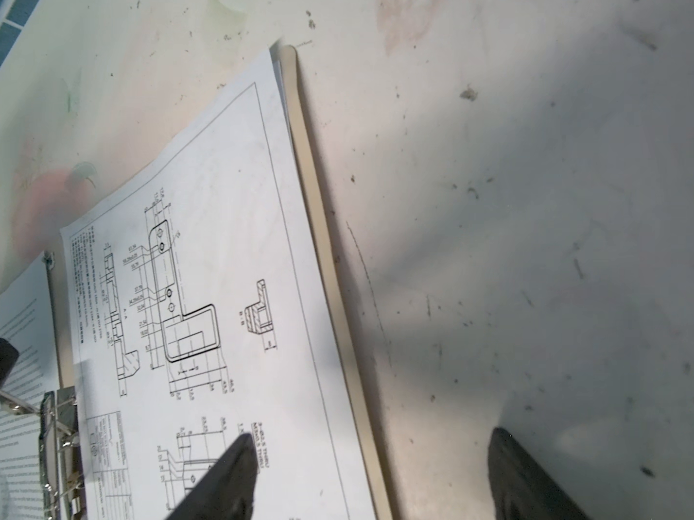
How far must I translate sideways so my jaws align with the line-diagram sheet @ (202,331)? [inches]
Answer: left: 3.2 inches
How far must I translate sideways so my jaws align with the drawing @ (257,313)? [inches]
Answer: left: 1.8 inches
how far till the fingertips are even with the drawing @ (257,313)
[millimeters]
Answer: 59 millimeters
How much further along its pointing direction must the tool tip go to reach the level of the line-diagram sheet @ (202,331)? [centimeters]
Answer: 7.3 centimeters
